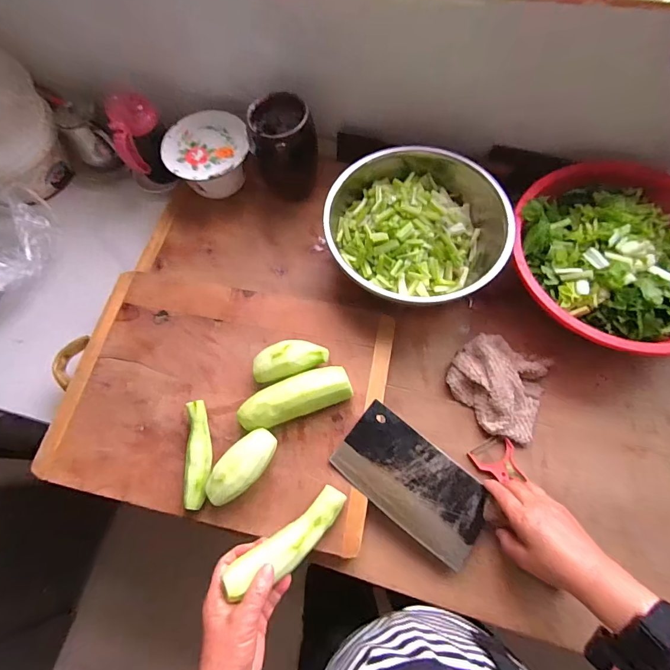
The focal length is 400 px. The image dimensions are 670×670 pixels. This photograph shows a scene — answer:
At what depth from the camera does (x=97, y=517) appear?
1.135 metres

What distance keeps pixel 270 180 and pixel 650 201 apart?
567 millimetres

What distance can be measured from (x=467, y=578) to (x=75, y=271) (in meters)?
0.757

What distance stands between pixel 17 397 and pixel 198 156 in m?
0.505

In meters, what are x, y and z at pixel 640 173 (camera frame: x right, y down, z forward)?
(0.372, -0.201, 0.498)

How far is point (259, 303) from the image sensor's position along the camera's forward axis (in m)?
0.592

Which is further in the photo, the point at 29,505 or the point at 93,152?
the point at 29,505

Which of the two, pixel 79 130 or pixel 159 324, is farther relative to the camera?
pixel 79 130

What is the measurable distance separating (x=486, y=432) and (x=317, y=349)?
250 millimetres

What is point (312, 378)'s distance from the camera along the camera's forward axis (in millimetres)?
508

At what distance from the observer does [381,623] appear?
0.468m

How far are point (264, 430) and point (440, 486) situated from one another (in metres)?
0.227

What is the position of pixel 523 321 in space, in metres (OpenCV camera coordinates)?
(0.275, -0.024, 0.607)

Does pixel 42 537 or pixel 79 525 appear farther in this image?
pixel 79 525

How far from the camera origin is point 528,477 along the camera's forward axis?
1.759 ft

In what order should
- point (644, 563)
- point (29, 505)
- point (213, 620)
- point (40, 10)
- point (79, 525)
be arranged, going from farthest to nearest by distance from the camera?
point (79, 525) → point (29, 505) → point (40, 10) → point (644, 563) → point (213, 620)

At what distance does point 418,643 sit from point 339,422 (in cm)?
22.8

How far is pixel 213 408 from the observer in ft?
1.783

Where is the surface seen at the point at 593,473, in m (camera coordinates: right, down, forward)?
(0.325, 0.171, 0.544)

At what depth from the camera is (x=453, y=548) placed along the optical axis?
0.492 metres

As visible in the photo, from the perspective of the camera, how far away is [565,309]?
53.2 cm

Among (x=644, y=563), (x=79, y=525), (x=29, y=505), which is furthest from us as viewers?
(x=79, y=525)

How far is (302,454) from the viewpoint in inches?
20.52
